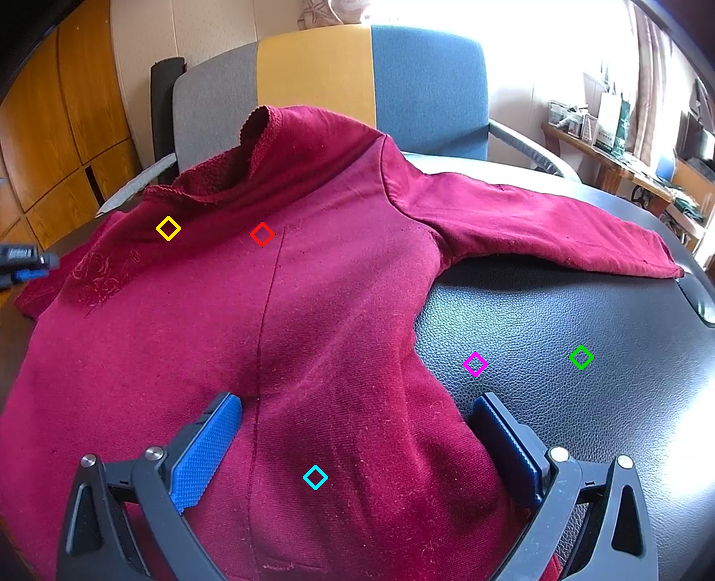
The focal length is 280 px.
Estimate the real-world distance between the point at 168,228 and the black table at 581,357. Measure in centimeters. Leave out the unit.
29.3

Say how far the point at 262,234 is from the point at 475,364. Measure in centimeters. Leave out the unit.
15.7

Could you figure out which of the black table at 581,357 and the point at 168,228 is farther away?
point at 168,228

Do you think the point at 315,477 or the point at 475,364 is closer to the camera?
point at 315,477

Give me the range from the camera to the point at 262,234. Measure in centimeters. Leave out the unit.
17.9

